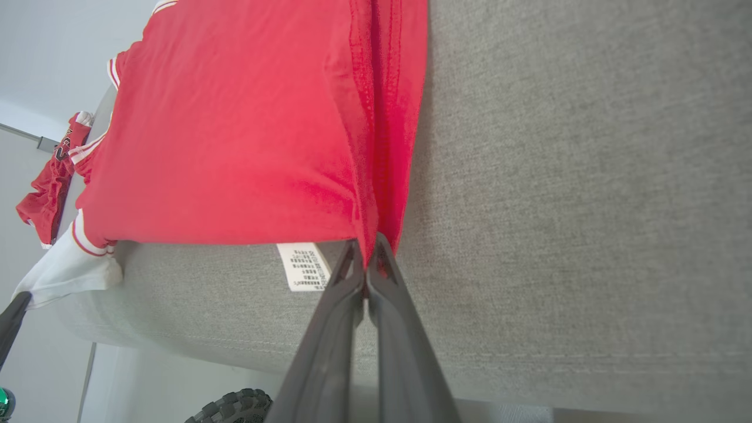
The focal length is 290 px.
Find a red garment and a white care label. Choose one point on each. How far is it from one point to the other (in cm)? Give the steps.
Red garment: at (254, 151), depth ~ 17.8 cm
White care label: at (306, 268), depth ~ 16.8 cm
Gap in the image plane ~ 8.0 cm
Depth gap = 17.8 - 16.8 = 1.0 cm
Straight-line distance = sqrt(gap in the image plane**2 + depth gap**2) = sqrt(8.0**2 + 1.0**2) = 8.1 cm
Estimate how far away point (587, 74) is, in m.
0.11
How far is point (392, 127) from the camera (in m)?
0.14
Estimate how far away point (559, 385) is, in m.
0.11
